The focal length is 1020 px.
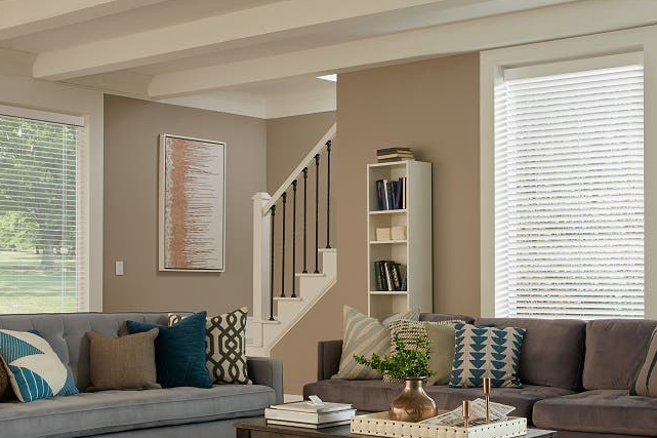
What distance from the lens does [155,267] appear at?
9.48 metres

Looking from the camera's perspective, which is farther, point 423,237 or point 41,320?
point 423,237

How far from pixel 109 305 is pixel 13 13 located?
3.06 meters

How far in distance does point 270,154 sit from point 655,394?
6198 mm

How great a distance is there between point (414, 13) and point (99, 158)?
12.0 feet

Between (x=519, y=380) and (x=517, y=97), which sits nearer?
(x=519, y=380)

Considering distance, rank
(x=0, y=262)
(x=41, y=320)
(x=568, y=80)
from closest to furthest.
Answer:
(x=41, y=320) < (x=568, y=80) < (x=0, y=262)

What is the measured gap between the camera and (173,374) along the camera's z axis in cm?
567

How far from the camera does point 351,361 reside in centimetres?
611

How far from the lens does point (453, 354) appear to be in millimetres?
5843

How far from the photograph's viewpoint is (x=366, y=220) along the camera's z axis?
7.68 metres

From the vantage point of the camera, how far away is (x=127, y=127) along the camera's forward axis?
929 centimetres

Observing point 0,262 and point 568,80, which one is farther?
point 0,262

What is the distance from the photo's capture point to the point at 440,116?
725 cm

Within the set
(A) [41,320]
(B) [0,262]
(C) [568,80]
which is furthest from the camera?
(B) [0,262]

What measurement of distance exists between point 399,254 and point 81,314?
252 cm

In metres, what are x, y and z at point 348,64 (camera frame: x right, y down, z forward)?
(0.16, -1.14, 7.57)

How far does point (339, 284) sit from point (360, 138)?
3.69 ft

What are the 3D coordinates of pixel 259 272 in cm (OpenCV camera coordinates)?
(-56, 44, 850)

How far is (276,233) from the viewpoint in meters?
10.2

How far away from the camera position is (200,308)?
32.2ft

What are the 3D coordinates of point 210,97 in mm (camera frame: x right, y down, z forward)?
(-1101, -1138, 9839)

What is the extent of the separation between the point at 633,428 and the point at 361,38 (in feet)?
12.4
